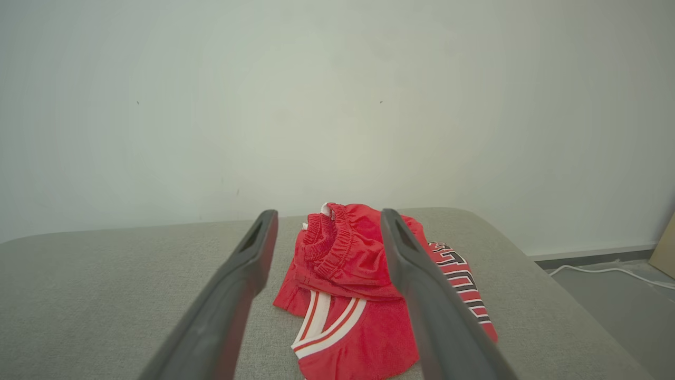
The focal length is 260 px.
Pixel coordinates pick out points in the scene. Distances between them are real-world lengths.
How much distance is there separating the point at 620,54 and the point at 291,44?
2.591 feet

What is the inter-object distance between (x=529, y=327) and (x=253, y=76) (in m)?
0.64

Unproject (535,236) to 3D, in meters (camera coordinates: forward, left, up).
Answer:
(0.775, -0.602, -0.141)

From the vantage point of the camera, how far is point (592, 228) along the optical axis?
30.52 inches

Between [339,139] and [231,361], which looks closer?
[231,361]

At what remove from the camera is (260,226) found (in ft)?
0.32

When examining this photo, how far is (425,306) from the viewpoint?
6.7cm

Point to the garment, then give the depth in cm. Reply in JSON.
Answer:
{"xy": [353, 274], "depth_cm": 26.1}

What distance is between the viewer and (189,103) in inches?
23.08

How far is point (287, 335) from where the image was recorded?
266 mm

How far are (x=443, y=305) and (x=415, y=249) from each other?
0.02 m

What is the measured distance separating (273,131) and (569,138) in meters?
0.76

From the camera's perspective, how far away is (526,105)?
625 mm

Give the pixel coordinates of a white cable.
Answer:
[605, 271]

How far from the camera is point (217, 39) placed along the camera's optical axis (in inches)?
21.30

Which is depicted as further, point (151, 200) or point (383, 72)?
point (151, 200)

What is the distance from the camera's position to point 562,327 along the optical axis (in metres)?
0.27

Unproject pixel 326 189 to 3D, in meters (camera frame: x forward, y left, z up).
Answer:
(0.682, 0.028, 0.001)

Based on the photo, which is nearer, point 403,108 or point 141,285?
point 141,285
